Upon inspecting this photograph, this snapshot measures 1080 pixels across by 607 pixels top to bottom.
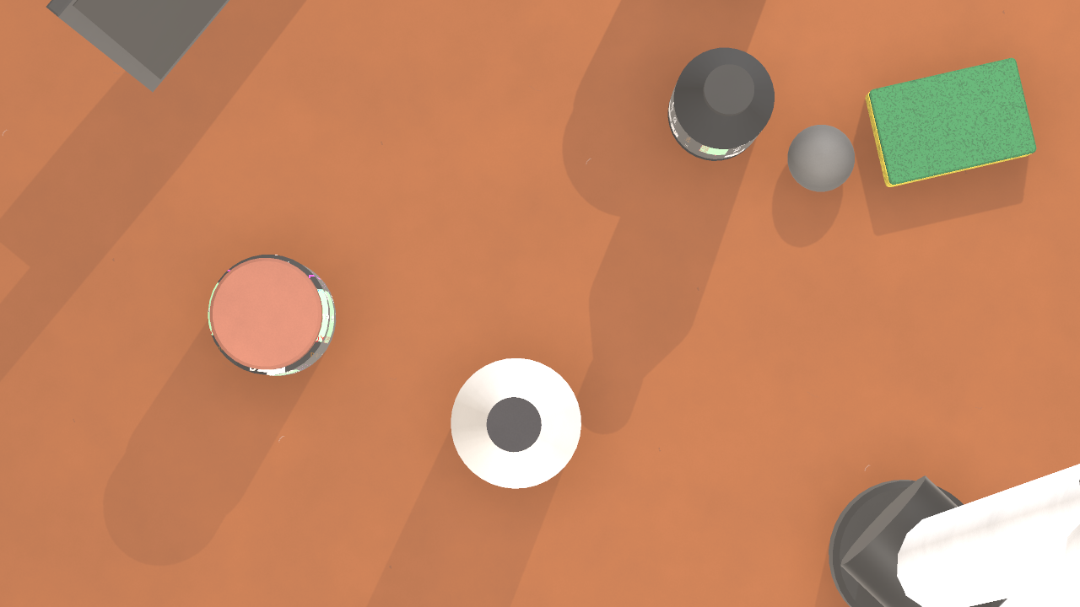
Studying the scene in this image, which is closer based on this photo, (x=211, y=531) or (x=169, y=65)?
(x=169, y=65)

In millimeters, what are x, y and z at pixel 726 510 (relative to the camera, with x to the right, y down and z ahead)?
(120, 133, 1961)

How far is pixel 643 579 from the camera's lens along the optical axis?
1.96 meters

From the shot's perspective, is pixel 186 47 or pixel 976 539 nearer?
pixel 976 539

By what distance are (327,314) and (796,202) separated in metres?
0.32

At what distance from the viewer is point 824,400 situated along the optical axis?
1.96 m

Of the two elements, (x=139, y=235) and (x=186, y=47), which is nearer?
(x=186, y=47)

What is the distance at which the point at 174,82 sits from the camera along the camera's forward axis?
1.97 metres

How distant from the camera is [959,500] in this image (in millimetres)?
1961

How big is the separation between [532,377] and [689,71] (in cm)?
23.0

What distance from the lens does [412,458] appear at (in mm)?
1963

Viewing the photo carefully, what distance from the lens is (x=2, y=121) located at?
1.97 m

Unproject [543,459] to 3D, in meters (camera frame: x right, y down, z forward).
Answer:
(0.002, 0.090, 1.750)

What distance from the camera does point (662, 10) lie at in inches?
77.63

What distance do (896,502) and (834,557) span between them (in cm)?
10.9

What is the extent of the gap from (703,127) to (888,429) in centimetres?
25.2

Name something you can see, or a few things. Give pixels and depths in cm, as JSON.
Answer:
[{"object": "ball", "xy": [821, 158], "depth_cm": 192.6}, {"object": "bottle", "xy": [515, 423], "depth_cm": 166.2}]

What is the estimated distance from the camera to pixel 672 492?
77.23 inches
